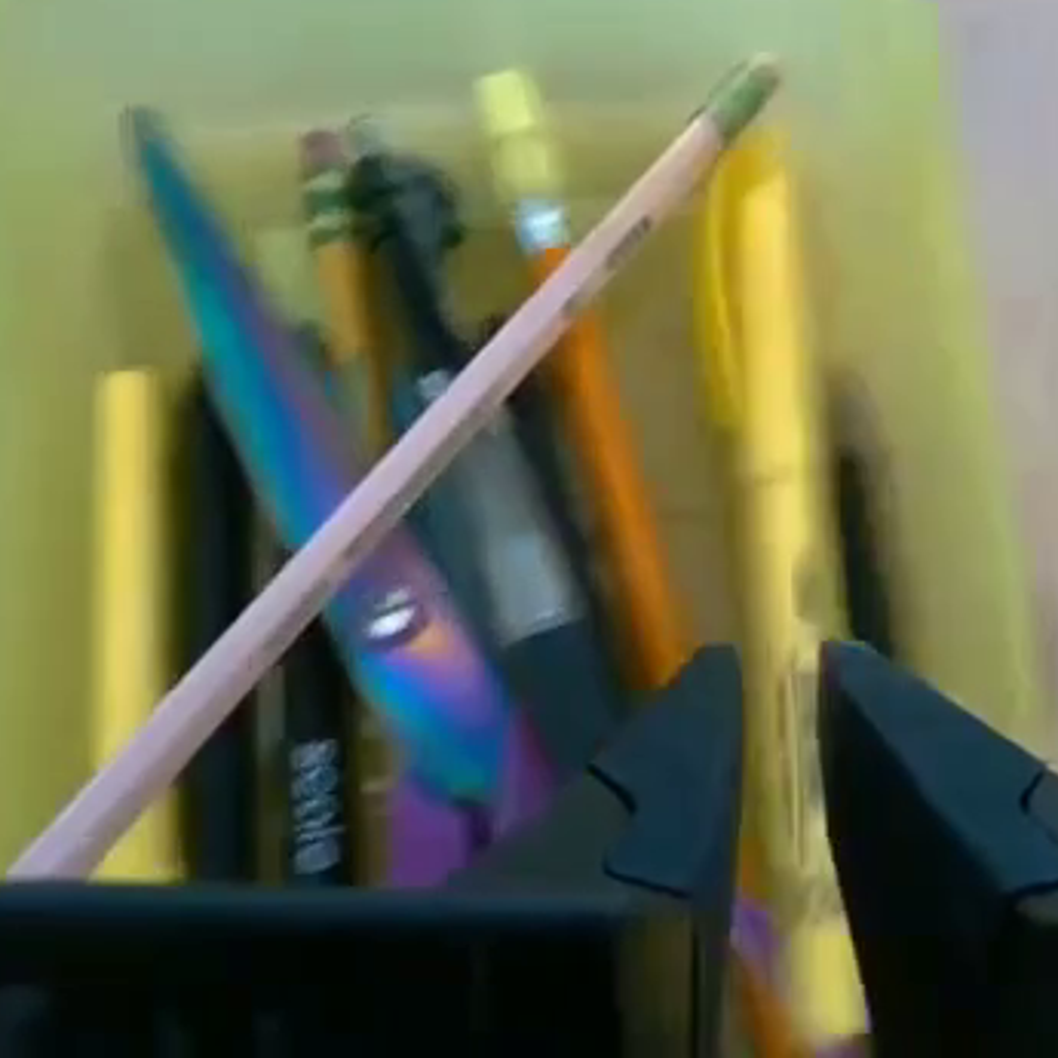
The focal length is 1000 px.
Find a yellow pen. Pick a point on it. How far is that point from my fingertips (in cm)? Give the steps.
Where the fingertips would meet: pixel (744, 688), depth ≈ 11.0 cm
Yellow pen: pixel (755, 335), depth ≈ 16.6 cm
Ahead = object depth - fingertip depth = 16.6 - 11.0 = 5.6 cm
Right of the fingertips ≈ 0.7 cm
Down from the fingertips ≈ -4.9 cm
Straight-line distance = sqrt(ahead^2 + right^2 + down^2) = sqrt(5.6^2 + 0.7^2 + (-4.9)^2) = 7.5 cm
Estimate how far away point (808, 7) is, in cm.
19.1
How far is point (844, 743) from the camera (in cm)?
8.2
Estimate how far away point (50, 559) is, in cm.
16.1
